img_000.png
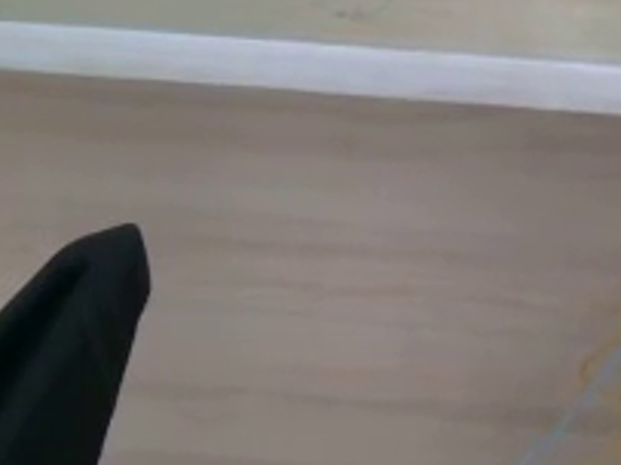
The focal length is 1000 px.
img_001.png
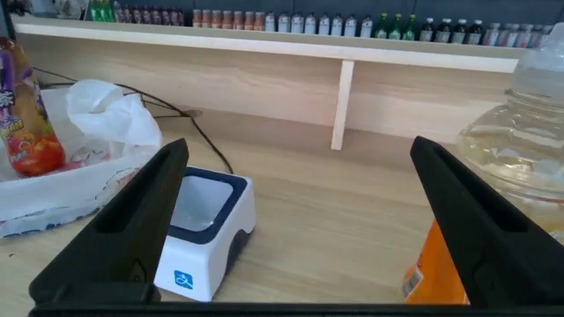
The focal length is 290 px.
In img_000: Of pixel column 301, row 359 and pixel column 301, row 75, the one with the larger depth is pixel column 301, row 359.
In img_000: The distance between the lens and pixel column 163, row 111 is 90.8 cm.
